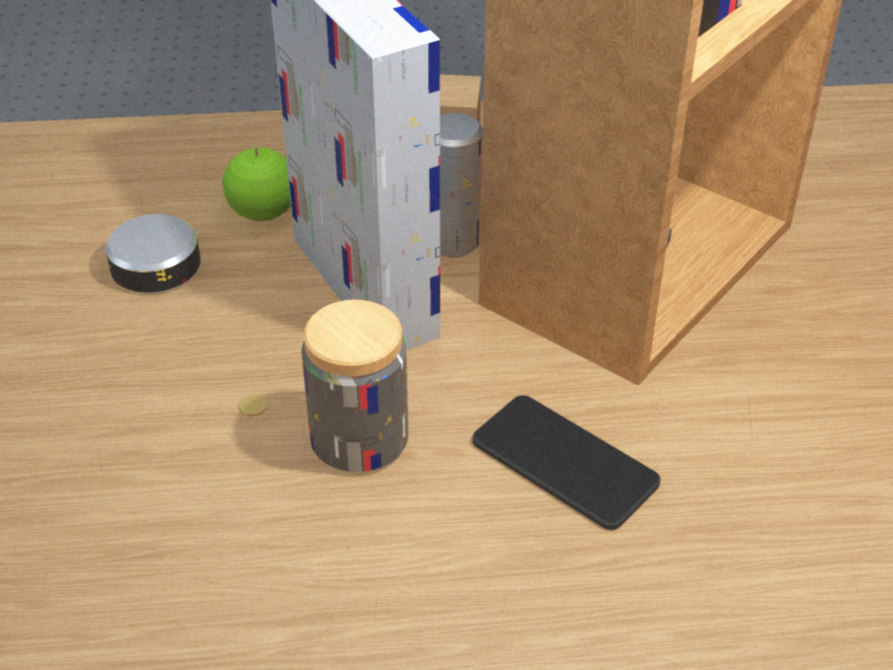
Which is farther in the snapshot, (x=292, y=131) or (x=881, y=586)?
(x=292, y=131)

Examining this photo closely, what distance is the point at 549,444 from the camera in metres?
1.050

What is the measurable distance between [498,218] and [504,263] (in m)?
0.046

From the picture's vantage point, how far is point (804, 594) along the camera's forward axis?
95.0 centimetres

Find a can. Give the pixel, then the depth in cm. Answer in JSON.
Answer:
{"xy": [153, 254], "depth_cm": 118.8}

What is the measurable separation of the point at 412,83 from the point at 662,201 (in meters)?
0.209

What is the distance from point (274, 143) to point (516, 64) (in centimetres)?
45.4

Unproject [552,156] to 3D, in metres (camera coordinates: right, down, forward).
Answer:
(0.085, -0.142, 1.029)

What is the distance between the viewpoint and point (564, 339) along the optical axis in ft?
3.742

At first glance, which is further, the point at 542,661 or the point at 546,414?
the point at 546,414

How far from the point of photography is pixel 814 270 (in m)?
1.228

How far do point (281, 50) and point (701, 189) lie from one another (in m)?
0.454

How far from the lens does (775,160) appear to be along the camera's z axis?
1.227 m

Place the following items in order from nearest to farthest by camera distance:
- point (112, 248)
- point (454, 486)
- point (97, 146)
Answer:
point (454, 486)
point (112, 248)
point (97, 146)

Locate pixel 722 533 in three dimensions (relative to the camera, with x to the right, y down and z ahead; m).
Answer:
(0.213, 0.153, 0.993)

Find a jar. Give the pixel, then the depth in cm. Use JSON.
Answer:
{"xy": [356, 385], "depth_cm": 96.6}

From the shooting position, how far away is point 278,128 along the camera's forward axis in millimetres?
1406

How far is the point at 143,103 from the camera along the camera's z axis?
266.5 cm

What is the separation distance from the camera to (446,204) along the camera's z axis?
1.195m
